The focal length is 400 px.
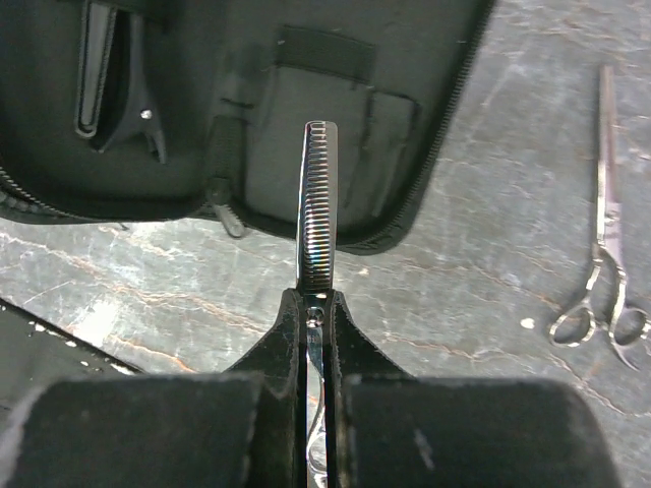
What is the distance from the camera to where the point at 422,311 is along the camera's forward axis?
0.721 feet

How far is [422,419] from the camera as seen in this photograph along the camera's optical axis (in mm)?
32

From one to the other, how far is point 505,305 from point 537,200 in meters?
0.06

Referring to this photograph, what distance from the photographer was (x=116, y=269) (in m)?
0.21

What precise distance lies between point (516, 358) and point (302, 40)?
206 mm

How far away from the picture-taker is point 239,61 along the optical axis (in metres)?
0.18

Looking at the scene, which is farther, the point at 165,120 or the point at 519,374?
the point at 519,374

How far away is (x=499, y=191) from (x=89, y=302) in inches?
8.93

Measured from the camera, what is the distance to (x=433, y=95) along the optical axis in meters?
0.18

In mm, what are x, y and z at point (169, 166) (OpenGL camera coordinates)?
(-73, 37, -188)

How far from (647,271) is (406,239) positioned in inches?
5.24

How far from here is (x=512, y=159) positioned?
0.636 ft

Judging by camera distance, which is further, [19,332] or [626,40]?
[19,332]

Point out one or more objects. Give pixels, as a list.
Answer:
- black hair clip (97, 71)

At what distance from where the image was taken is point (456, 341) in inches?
8.88

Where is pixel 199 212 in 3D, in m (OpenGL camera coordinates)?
(-0.062, 0.016, -0.200)

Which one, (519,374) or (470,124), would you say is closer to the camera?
(470,124)

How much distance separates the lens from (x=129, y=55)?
0.531ft
